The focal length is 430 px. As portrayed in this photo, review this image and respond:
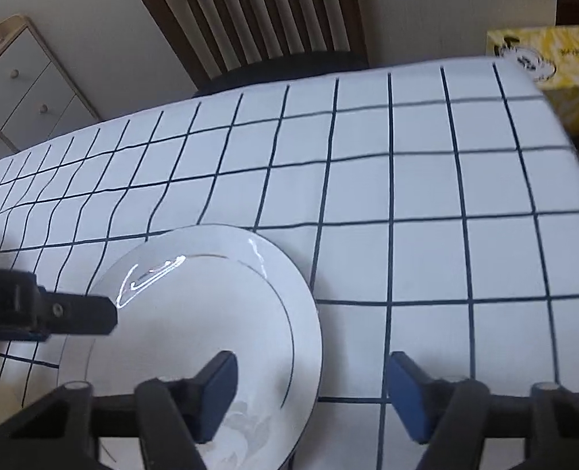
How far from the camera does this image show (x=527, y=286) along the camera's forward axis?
18.0cm

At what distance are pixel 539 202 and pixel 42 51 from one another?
1217mm

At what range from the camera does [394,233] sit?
0.22 m

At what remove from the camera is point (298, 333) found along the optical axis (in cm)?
20.3

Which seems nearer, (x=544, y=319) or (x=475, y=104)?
(x=544, y=319)

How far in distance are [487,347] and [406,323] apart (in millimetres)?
40

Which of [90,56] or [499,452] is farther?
[90,56]

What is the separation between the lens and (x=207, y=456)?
18.1 cm

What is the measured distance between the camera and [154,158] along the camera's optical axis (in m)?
0.32

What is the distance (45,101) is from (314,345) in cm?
111.9

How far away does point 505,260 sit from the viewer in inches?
7.50

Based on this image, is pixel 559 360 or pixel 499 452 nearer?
pixel 499 452

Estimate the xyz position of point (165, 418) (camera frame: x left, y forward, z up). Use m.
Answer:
(0.025, 0.076, -0.035)

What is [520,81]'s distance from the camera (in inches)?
10.02

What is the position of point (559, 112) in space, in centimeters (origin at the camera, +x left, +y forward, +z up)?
(-55.2, 73.0, 26.3)

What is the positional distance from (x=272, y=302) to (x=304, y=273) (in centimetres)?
2.2

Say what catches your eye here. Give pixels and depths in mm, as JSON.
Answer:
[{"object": "wooden chair", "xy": [253, 2], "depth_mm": 873}, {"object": "yellow box", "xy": [570, 70], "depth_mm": 697}, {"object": "plate", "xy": [207, 307], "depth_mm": 229}]

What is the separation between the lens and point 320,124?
0.28m
